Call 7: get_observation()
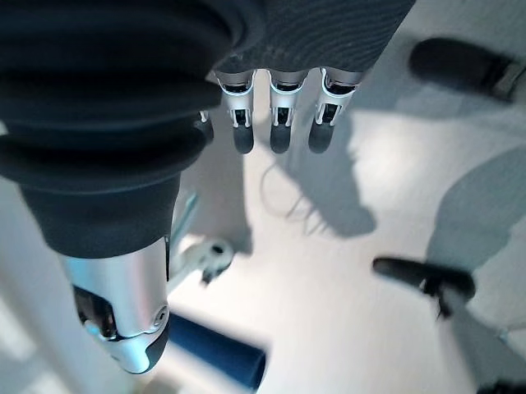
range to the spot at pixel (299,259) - 70 cm.
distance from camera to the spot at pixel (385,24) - 7 cm.
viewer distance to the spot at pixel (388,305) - 65 cm.
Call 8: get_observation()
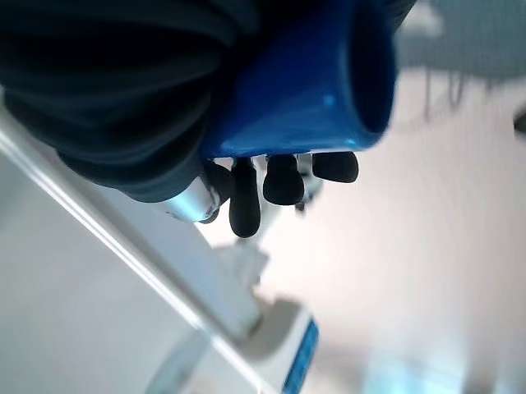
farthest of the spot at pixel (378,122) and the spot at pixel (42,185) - The spot at pixel (42,185).
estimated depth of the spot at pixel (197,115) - 6 cm.
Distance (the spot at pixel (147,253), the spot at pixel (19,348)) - 9 cm.
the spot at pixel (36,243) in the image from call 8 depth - 17 cm.
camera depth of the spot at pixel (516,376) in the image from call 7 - 30 cm.
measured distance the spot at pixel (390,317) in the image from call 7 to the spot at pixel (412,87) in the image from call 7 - 53 cm.
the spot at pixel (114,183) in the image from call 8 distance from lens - 7 cm.
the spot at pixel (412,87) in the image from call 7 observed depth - 47 cm.
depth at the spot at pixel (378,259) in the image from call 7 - 61 cm.
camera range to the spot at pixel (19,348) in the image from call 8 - 16 cm.
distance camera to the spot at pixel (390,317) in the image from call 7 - 65 cm.
